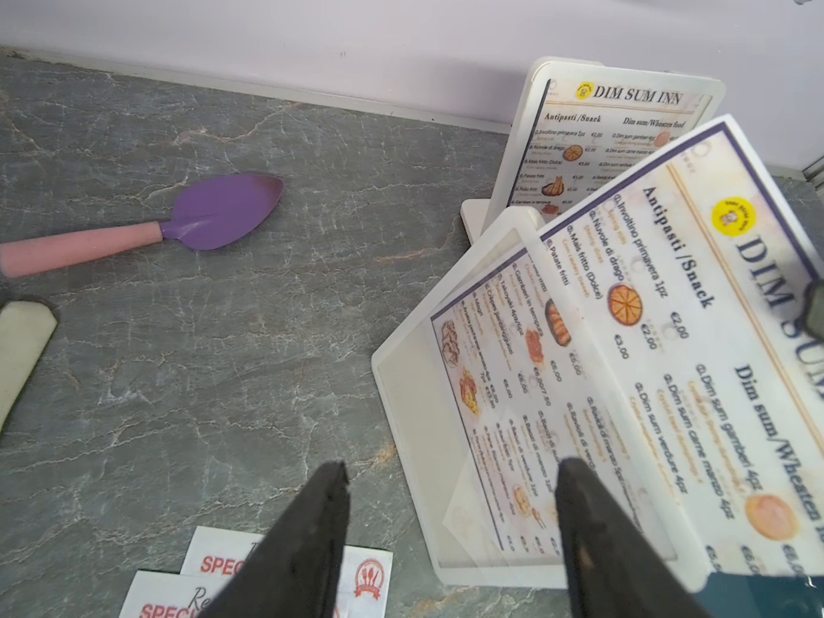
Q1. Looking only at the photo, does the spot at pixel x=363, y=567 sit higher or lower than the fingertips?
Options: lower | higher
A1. lower

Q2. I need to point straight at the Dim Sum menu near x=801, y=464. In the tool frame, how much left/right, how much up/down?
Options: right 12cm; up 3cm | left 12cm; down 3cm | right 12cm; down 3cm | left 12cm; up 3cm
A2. right 12cm; down 3cm

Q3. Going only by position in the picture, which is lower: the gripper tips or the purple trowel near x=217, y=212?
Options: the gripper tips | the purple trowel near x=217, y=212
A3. the gripper tips

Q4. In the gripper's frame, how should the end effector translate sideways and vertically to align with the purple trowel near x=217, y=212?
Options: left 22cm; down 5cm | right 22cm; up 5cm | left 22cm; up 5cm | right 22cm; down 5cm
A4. left 22cm; down 5cm

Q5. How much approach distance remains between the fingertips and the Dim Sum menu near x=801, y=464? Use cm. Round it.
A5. 3cm

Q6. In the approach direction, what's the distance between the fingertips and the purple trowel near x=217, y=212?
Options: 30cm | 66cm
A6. 30cm

